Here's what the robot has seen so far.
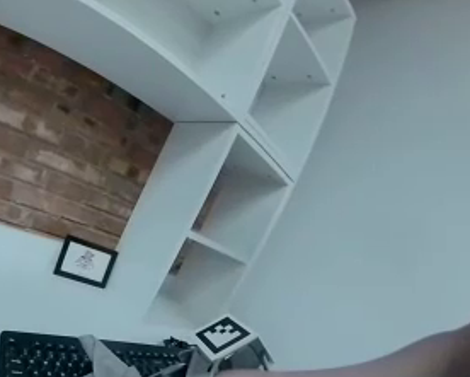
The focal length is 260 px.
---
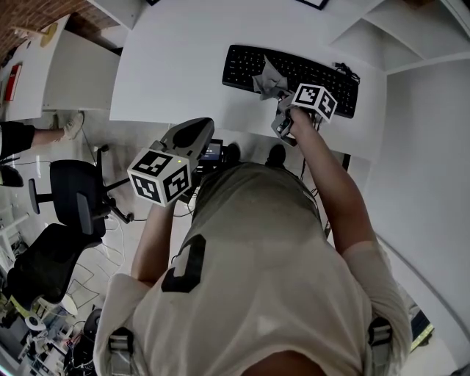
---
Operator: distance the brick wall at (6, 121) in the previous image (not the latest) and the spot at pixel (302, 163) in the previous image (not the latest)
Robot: 79.0 cm
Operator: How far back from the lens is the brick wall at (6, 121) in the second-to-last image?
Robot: 46.4 cm
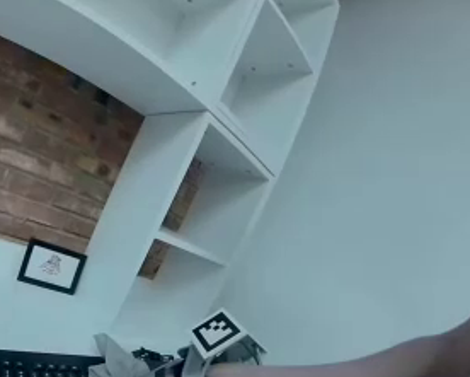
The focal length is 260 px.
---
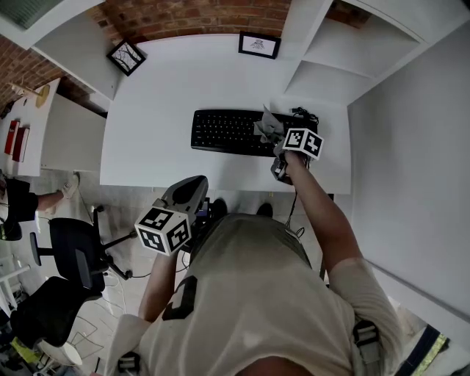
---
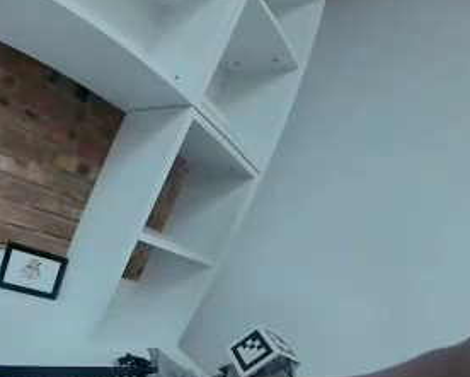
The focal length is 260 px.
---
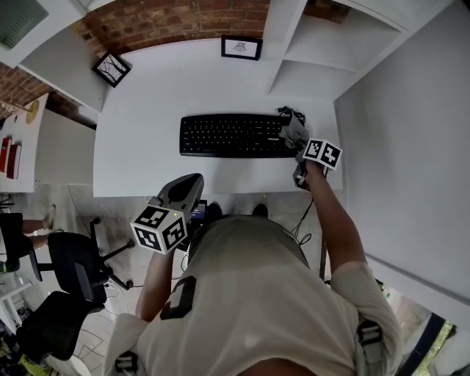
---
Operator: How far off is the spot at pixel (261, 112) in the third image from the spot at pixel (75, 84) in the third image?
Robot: 52.3 cm
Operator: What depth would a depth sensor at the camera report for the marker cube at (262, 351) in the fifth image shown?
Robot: 33.6 cm
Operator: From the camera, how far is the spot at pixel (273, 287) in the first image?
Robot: 92.2 cm
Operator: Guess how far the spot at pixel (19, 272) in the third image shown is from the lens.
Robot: 42.5 cm
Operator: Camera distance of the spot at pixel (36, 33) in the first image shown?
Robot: 41.2 cm
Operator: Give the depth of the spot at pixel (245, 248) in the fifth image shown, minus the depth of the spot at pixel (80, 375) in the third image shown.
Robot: 66.2 cm
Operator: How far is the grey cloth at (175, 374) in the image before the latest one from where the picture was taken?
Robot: 38.7 cm
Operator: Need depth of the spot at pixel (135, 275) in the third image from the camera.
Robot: 45.5 cm
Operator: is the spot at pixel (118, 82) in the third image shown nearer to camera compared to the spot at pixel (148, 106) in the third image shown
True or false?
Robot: true
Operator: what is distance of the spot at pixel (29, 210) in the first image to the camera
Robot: 52.9 cm
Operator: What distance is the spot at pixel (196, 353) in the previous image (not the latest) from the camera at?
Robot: 81.4 cm
